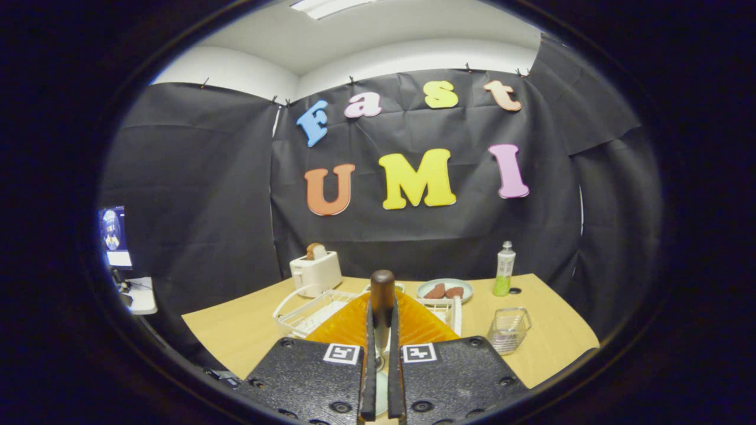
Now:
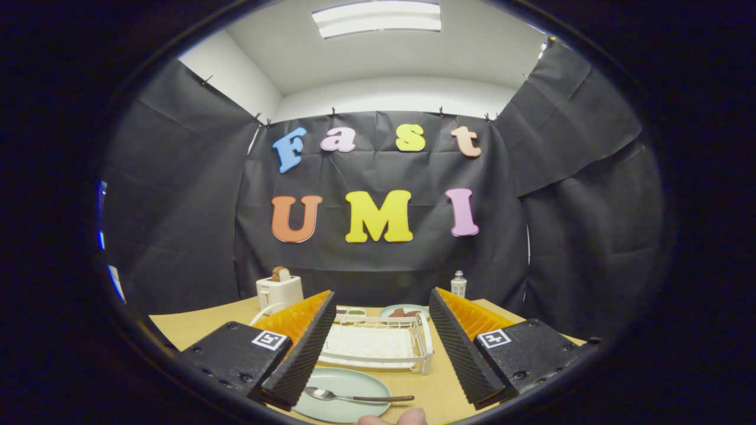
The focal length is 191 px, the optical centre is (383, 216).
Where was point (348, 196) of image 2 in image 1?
[381, 160]
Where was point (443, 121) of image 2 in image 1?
[473, 77]
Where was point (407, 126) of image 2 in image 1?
[435, 83]
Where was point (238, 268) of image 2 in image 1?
[279, 248]
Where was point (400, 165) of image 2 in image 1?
[433, 123]
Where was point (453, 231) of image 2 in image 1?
[501, 193]
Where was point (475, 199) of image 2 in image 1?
[522, 156]
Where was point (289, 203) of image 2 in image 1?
[322, 175]
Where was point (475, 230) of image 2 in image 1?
[524, 191]
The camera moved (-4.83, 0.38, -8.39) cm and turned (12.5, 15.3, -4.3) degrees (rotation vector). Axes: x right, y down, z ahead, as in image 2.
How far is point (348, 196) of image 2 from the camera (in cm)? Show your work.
In image 1: (381, 160)
Lens distortion: too large to triangulate
Depth by eye ≈ 102.5 cm
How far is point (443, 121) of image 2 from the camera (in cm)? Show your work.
In image 1: (473, 77)
Lens distortion: too large to triangulate
Depth by eye ≈ 115.8 cm
